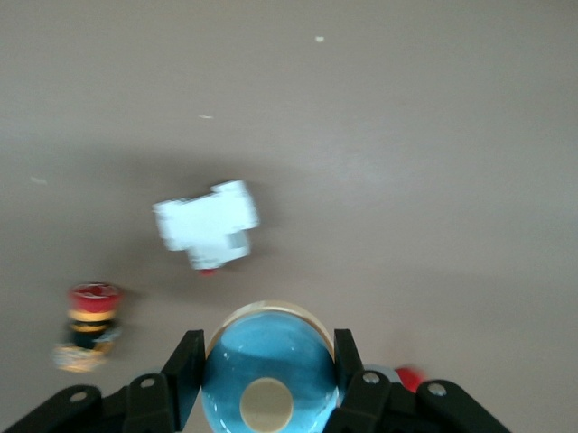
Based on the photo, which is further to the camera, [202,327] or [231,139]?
[202,327]

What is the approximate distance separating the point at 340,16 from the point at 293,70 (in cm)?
6.7

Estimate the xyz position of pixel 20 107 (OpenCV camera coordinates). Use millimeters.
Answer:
(-245, -100, 314)

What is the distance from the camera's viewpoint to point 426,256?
356 millimetres

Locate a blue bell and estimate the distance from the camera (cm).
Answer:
[265, 373], 13.1 cm

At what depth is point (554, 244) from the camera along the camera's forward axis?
1.192ft

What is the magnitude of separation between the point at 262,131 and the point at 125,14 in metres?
0.159

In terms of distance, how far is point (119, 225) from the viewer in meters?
0.333

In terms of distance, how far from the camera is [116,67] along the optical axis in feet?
1.032

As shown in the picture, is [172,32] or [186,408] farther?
[172,32]

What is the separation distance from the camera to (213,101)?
0.324 m

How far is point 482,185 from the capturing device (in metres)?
0.351

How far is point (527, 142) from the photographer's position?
1.142 feet

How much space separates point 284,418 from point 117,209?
27.3 centimetres

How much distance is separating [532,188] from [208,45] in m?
0.349

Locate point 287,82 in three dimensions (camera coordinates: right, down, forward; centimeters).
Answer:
(-0.3, -12.7, 32.6)

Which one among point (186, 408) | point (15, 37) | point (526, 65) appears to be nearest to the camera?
point (186, 408)

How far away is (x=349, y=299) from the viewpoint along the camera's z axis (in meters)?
0.357
